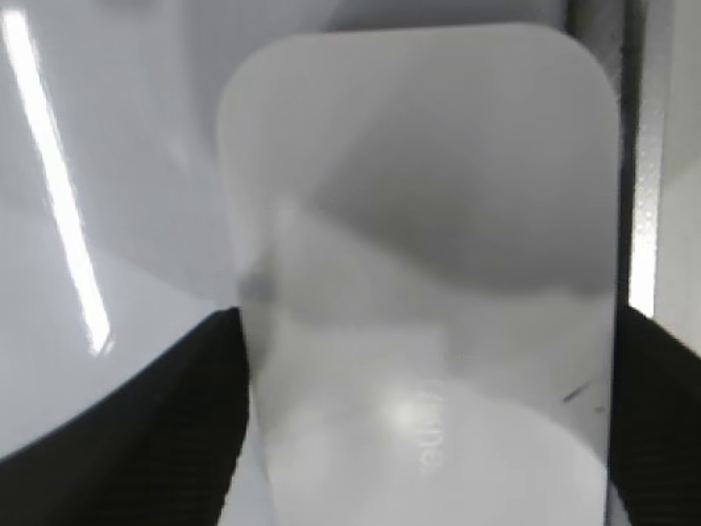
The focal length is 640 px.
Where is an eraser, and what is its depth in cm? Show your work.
Location: (422, 278)
Endpoints: (241, 289), (613, 289)
Size in the image = 613 - 241 = 372 px
Real size ≈ 6.2 cm
Depth = focal length · real size / size in the image = 640 · 6.2 / 372 = 10.7 cm
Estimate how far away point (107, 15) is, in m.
0.125
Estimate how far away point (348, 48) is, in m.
0.100
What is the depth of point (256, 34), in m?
0.125
